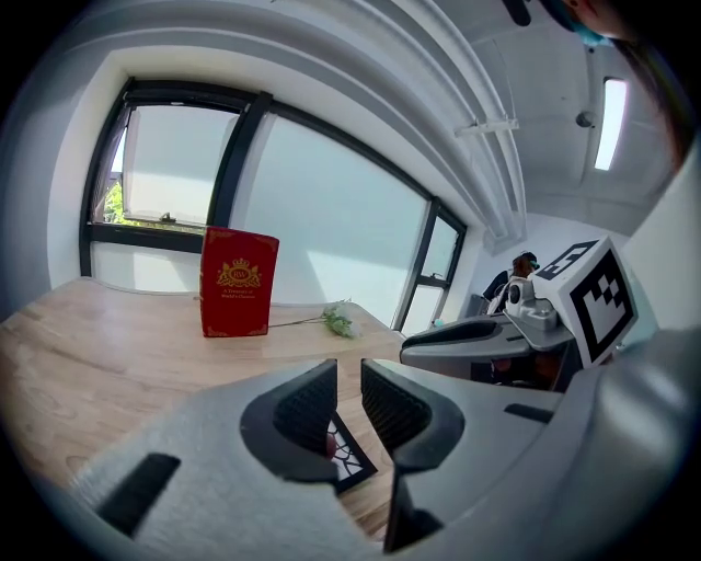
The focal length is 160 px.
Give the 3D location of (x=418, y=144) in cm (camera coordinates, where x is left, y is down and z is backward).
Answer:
(-45.6, -89.3, -86.7)

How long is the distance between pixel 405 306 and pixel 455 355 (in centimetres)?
168.8

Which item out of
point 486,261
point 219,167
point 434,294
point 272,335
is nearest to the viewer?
point 272,335

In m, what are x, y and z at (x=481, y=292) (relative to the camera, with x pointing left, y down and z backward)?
(-2.230, 0.225, -2.369)

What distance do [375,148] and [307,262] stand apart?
95.9 centimetres

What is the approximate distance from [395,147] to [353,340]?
1192 millimetres

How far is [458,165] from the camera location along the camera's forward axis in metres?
1.122

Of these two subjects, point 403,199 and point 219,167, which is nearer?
point 219,167

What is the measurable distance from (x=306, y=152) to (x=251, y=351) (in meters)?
1.097

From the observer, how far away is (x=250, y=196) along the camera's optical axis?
798 mm

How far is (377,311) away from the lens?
1614mm

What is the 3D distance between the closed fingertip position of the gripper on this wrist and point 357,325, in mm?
429

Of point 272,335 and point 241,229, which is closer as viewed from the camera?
point 272,335

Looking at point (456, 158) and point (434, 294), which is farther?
point (434, 294)

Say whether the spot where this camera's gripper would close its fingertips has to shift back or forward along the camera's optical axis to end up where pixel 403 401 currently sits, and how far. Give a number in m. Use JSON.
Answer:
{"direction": "back", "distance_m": 0.051}

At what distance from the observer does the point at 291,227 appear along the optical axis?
98.0 cm

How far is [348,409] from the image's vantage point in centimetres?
26.7

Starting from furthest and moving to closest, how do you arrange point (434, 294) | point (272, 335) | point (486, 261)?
point (486, 261), point (434, 294), point (272, 335)

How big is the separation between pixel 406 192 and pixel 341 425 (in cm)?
164.9

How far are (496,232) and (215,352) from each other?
3.509m

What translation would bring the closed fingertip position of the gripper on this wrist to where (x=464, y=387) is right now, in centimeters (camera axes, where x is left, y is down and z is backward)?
(-4.0, -0.8, 5.7)

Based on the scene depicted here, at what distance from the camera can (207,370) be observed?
241 mm

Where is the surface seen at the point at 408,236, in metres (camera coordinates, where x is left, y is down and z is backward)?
(-0.567, -0.418, -1.537)

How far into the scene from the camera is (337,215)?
1.117 metres

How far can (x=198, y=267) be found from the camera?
713mm

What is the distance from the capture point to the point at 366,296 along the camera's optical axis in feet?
4.851

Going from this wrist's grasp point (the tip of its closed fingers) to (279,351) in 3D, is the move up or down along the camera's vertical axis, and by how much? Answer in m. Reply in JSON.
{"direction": "down", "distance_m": 0.129}
